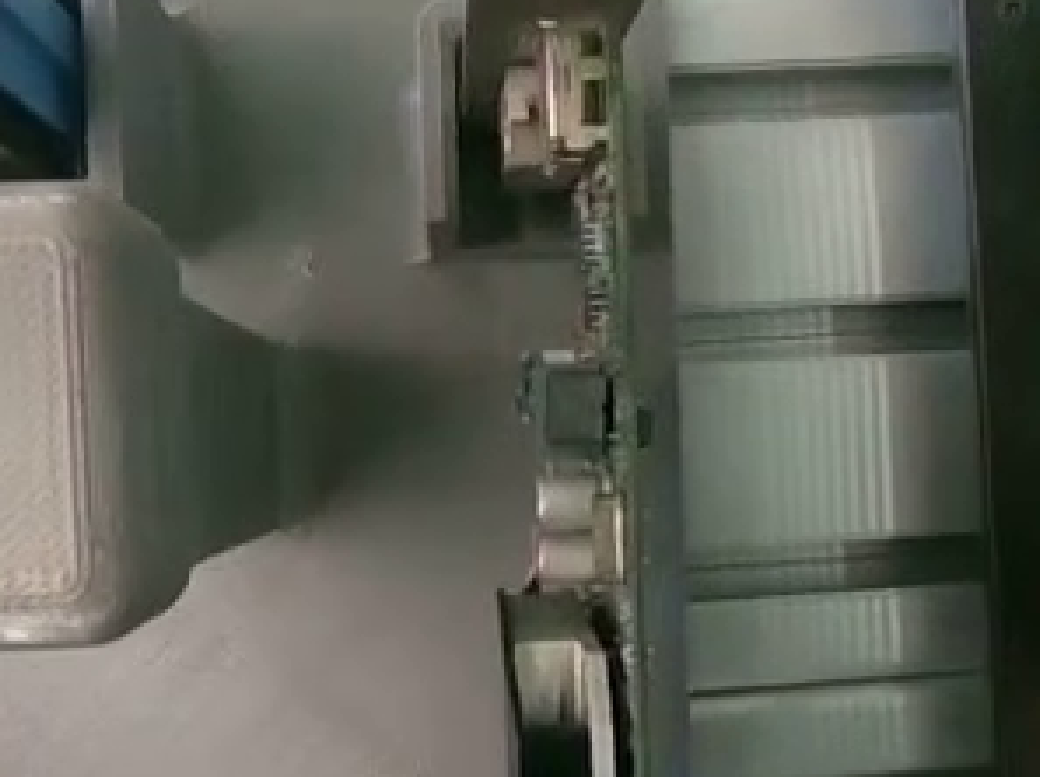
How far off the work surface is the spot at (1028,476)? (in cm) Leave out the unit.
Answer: 1.8
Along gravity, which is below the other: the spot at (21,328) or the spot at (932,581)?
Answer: spot at (932,581)
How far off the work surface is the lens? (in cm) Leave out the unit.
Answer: 22.6
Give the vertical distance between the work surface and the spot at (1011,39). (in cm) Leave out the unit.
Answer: 2.0
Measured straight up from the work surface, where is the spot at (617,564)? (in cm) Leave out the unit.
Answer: 7.9
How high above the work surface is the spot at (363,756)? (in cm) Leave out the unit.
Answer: 0.0
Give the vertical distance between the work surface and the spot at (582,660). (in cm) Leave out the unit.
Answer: 7.7
